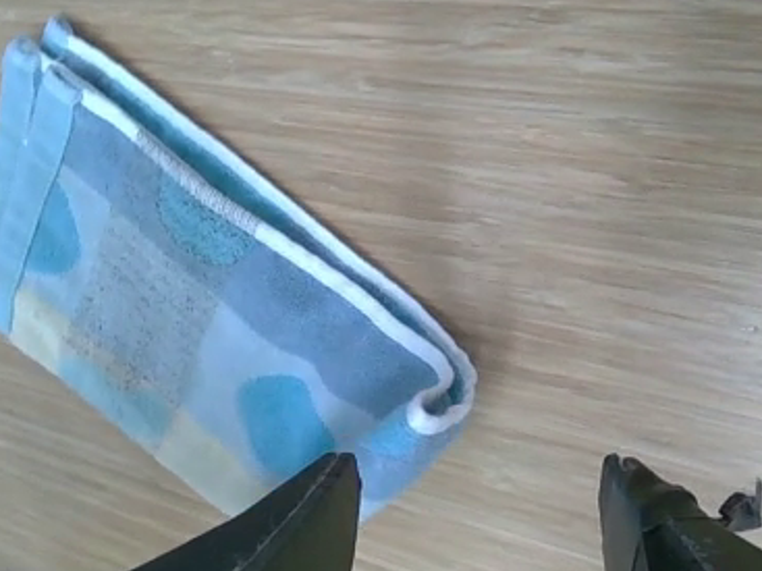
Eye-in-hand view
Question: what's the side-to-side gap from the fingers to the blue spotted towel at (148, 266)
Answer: 13.0cm to the left or so.

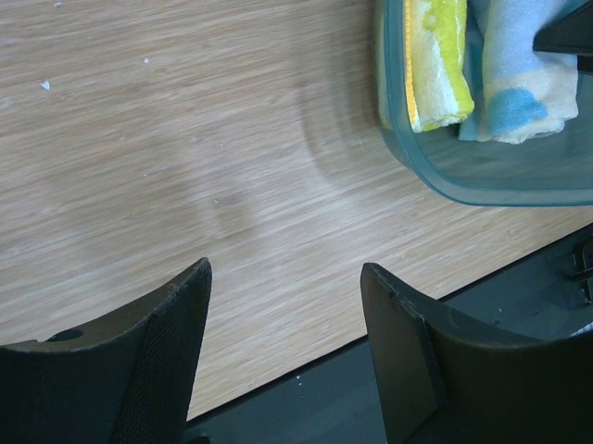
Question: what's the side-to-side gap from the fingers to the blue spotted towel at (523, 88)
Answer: 17.1cm to the right or so.

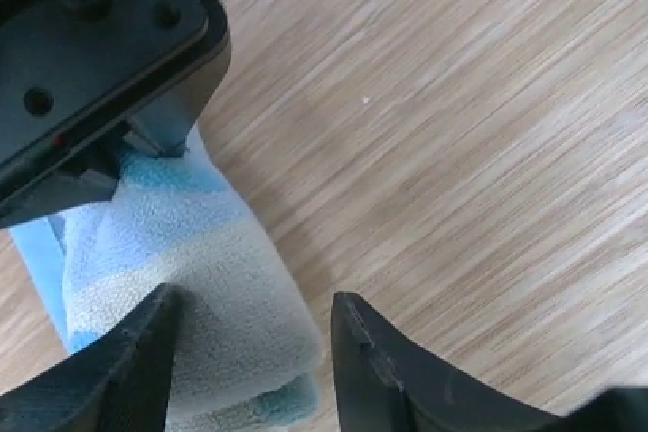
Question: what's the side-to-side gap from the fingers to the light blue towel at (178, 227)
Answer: 2.0cm to the left or so.

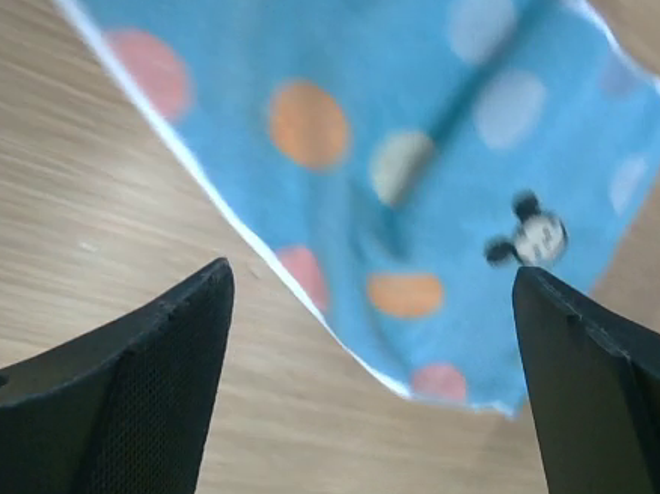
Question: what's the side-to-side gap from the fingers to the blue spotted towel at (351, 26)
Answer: 1.5cm to the left or so.

